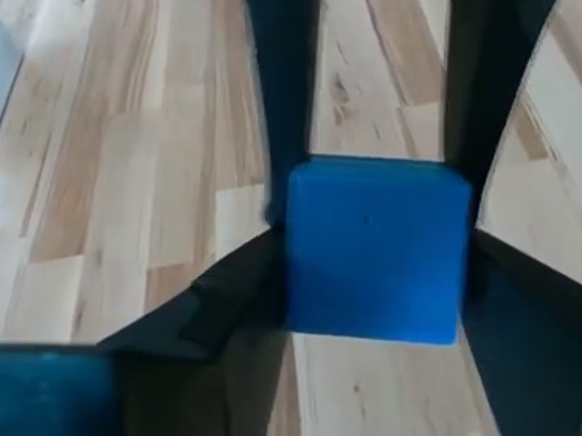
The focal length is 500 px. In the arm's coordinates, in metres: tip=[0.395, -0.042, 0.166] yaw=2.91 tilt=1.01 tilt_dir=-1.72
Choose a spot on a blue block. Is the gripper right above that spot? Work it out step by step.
Blue block: pixel (379, 210)
Spot straight below the gripper: (382, 248)
Gap right in the picture ≈ 0.001 m
Gap up in the picture ≈ -0.004 m
Picture right, in the arm's axes = (cos(yaw), sin(yaw)) = (cos(2.91), sin(2.91)) = (-0.973, 0.230)
Picture up, in the arm's axes = (-sin(yaw), cos(yaw)) = (-0.230, -0.973)
Move = gap right × picture right + gap up × picture up = 0.001 × (-0.973, 0.230) + (-0.004) × (-0.230, -0.973) = (0.000, 0.004) m
New position = tip + move = (0.395, -0.042) + (0.000, 0.004) = (0.395, -0.038) m
Distance to move = √(0.000² + 0.004²) = 0.004 m
Lined up (within 0.02 m)? 0.004 < 0.02, so yes
